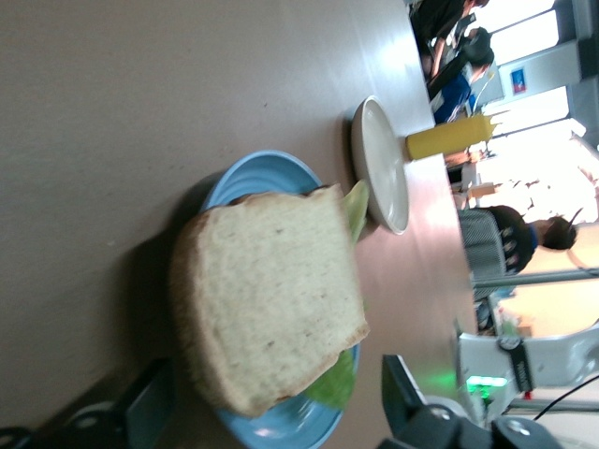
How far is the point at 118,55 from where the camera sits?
19.1 centimetres

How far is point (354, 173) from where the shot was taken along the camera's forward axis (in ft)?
1.557

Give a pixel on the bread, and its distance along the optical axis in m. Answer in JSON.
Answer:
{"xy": [272, 299], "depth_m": 0.186}

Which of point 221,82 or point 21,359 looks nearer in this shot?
point 21,359

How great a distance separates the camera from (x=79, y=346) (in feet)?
0.483

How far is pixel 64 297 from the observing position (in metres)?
0.146

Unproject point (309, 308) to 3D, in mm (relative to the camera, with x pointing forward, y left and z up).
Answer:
(205, -4, -45)

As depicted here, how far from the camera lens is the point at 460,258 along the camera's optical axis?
4.570ft

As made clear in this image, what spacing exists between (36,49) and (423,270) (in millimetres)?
717

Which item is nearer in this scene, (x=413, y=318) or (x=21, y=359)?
(x=21, y=359)

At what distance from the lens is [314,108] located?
40.2 cm

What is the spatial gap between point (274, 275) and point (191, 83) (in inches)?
5.54

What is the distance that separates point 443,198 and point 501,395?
636mm

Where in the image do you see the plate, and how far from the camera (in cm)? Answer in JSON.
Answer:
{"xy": [254, 172], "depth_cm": 25.7}

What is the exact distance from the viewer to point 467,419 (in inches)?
4.16

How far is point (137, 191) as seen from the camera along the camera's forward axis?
18.6cm

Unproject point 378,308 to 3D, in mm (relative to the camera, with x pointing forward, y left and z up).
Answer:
(468, -98, -103)

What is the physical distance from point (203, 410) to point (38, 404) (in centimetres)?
8.4
